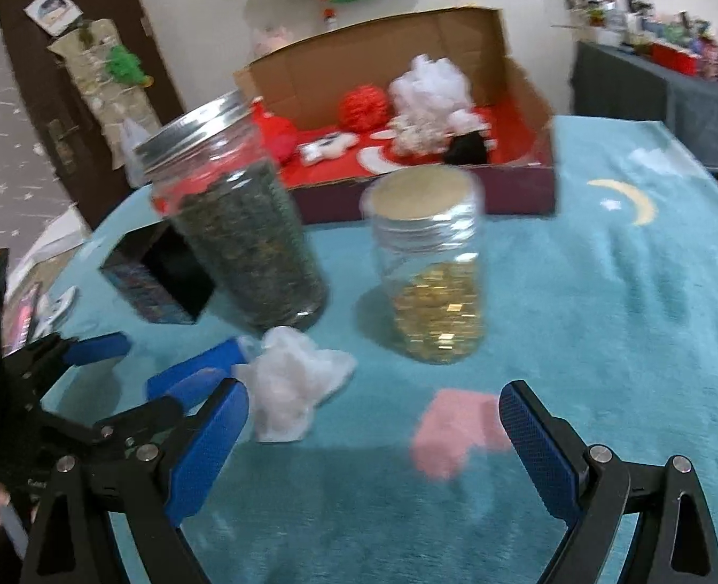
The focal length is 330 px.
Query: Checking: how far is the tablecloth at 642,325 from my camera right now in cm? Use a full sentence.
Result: The tablecloth at 642,325 sits 12.0 centimeters from the camera.
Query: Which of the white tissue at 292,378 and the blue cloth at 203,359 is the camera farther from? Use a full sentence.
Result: Between the blue cloth at 203,359 and the white tissue at 292,378, the one that lies farther from the camera is the blue cloth.
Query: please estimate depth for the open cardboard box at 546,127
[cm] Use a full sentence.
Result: Seen from the camera, the open cardboard box at 546,127 lies at a depth of 14.6 centimeters.
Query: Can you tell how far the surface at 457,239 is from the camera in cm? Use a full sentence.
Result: The z-distance from the camera to the surface at 457,239 is 10.3 centimeters.
